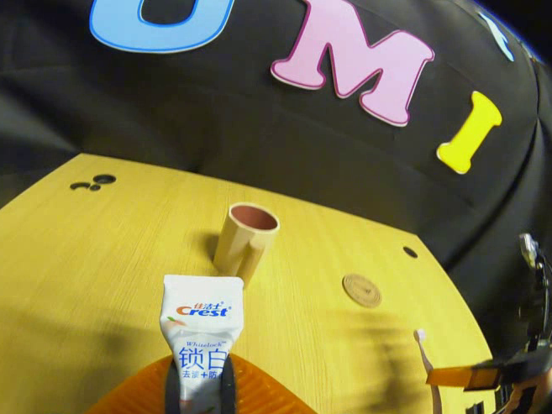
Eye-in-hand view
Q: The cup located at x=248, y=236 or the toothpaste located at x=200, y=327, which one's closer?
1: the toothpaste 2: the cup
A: 1
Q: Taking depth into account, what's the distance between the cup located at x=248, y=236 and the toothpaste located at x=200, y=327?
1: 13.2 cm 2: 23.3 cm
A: 2
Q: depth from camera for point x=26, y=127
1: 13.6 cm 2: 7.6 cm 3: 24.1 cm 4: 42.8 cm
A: 4
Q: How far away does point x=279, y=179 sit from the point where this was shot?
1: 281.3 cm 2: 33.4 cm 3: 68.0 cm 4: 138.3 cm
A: 3
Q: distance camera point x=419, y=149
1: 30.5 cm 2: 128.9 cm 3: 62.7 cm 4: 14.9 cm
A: 3
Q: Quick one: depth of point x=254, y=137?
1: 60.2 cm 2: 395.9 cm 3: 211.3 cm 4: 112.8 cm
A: 1
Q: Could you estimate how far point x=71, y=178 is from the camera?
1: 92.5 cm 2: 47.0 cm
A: 2
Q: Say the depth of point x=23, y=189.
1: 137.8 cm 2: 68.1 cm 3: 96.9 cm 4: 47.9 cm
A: 4
